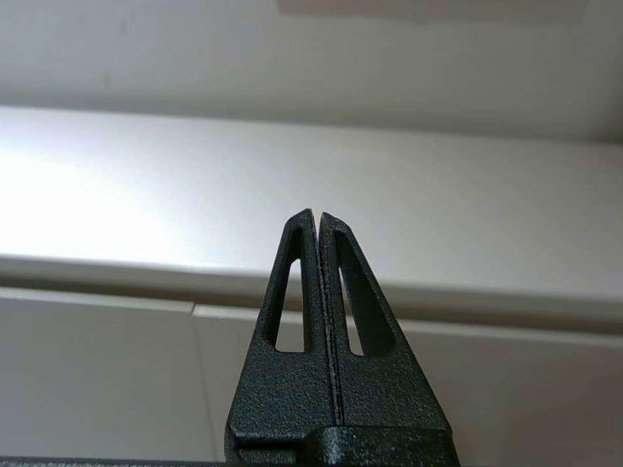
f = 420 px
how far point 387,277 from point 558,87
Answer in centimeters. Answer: 36.7
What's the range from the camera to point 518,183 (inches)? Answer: 19.0
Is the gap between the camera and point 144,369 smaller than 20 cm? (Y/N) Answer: N.
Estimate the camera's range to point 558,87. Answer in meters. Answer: 0.538
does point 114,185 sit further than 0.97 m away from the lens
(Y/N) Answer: N.
